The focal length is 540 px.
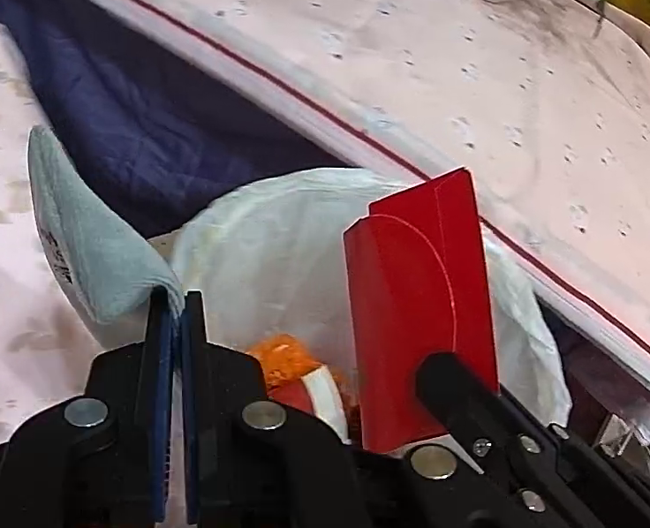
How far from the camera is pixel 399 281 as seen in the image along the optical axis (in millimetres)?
199

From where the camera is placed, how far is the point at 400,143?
377 millimetres

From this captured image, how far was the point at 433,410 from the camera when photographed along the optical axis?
0.17m

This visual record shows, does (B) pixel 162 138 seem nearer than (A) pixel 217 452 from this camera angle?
No

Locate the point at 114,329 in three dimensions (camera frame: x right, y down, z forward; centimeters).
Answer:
(-5.0, 1.7, 12.4)

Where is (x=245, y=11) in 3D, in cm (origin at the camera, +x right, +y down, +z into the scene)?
(-5.5, -19.0, 37.8)

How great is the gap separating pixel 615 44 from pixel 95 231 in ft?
3.02

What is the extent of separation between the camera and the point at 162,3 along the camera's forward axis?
0.37m

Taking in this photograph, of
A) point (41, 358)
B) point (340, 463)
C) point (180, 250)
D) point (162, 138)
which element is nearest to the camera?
point (340, 463)

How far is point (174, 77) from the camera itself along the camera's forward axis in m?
0.59

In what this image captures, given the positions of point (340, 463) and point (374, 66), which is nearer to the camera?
point (340, 463)

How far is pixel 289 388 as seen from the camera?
42.7 cm

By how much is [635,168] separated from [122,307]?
600mm

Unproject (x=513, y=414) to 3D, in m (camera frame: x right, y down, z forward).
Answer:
(0.057, 0.045, 0.149)

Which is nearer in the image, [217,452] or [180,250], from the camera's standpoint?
[217,452]

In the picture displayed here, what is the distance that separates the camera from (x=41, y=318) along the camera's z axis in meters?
0.24

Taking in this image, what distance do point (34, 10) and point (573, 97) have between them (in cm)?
70.0

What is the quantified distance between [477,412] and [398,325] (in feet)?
0.17

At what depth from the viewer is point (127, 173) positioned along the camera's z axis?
0.73 m

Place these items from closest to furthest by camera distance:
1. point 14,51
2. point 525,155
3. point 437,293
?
point 437,293 → point 14,51 → point 525,155

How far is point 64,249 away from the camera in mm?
126

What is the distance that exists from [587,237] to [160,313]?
0.40 meters

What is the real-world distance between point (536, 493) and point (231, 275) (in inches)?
11.13
